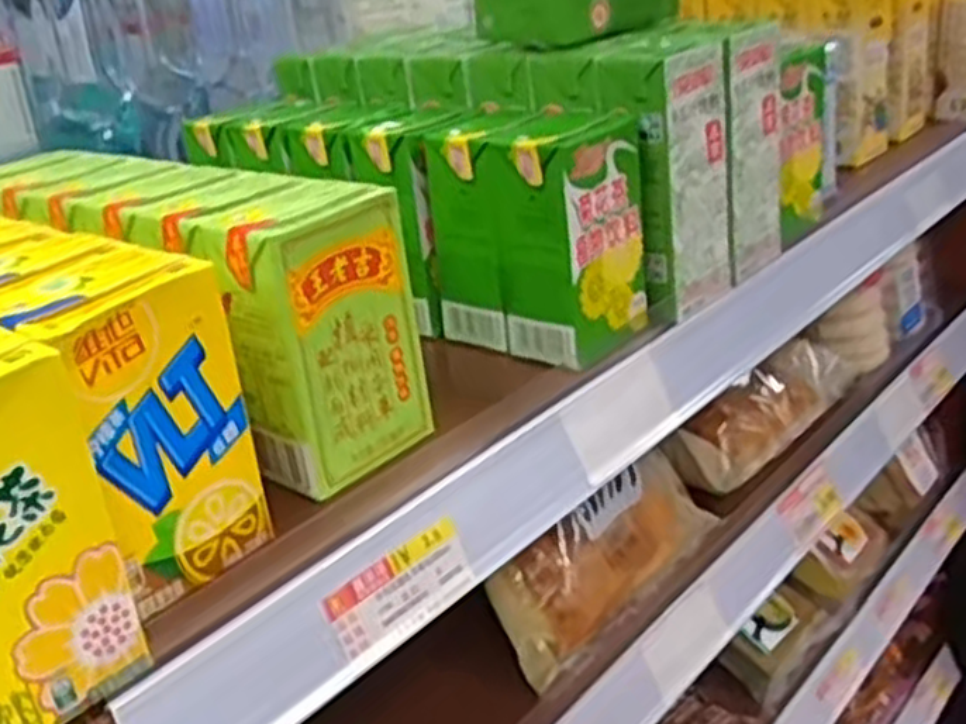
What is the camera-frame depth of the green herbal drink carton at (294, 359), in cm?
40.4
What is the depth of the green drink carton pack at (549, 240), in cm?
50.2
